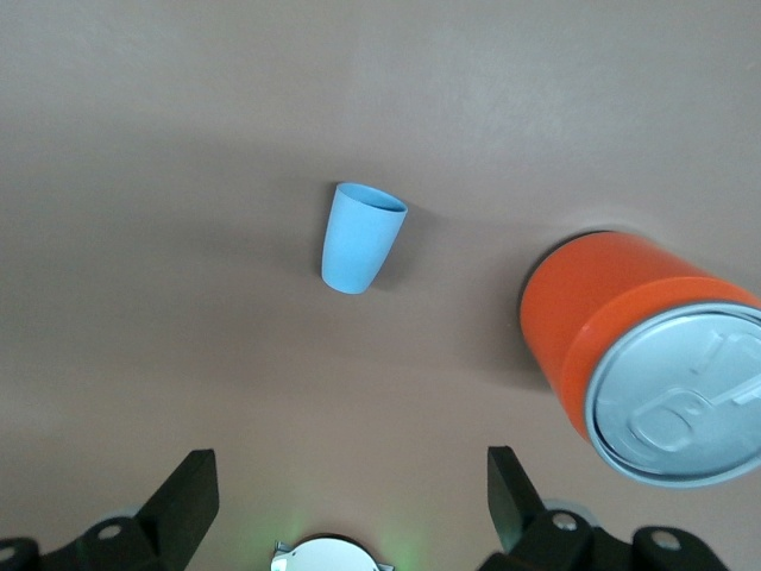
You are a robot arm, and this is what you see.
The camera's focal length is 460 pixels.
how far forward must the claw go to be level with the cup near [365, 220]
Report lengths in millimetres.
The fingertips would draw level with the cup near [365, 220] after a forward move of 303 millimetres.

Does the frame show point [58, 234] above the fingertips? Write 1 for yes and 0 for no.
1.

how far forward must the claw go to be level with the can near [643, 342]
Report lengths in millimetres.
The fingertips would draw level with the can near [643, 342] after a forward move of 175 millimetres.

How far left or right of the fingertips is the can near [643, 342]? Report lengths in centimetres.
Lining my fingers up with the can near [643, 342] takes a sideways move of 20.6 centimetres to the right.

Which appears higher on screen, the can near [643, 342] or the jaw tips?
The can near [643, 342] is higher in the picture.

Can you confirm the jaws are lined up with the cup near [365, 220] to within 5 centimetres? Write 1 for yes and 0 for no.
0

